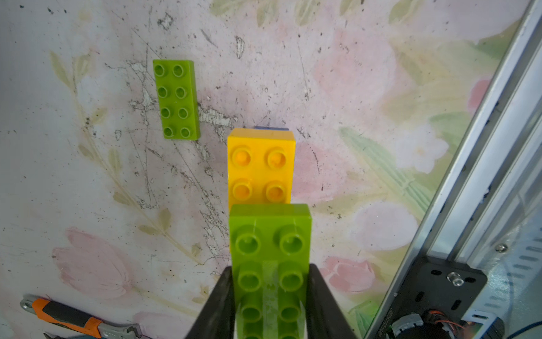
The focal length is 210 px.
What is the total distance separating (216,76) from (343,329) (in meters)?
0.180

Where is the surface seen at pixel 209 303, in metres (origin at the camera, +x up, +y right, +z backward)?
(-0.044, -0.022, -0.074)

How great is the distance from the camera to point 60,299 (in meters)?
0.304

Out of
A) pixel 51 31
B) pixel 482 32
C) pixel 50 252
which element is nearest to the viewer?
pixel 482 32

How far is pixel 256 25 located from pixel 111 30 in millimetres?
124

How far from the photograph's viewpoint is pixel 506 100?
165mm

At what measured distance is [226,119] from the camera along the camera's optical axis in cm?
19.0

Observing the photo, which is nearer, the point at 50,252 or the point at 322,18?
the point at 322,18

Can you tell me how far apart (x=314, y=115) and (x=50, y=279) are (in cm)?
41.0

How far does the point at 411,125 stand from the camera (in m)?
0.179

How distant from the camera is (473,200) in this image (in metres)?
0.198

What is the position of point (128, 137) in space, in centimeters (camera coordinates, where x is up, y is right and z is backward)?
(3.1, -14.3, -20.4)

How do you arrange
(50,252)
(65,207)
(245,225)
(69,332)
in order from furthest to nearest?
(69,332) > (50,252) > (65,207) > (245,225)

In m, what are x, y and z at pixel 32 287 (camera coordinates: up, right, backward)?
(-0.160, -0.344, -0.300)

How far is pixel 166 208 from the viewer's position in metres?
0.231

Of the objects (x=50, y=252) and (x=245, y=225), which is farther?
(x=50, y=252)

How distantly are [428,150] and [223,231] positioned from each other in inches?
8.63

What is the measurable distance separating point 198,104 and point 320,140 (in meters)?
0.116

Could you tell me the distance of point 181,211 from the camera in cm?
23.2

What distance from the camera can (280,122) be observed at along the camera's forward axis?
0.613 feet

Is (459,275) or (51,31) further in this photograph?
(459,275)

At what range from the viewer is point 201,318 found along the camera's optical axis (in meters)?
0.068

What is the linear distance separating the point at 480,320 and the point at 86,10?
47.0 cm
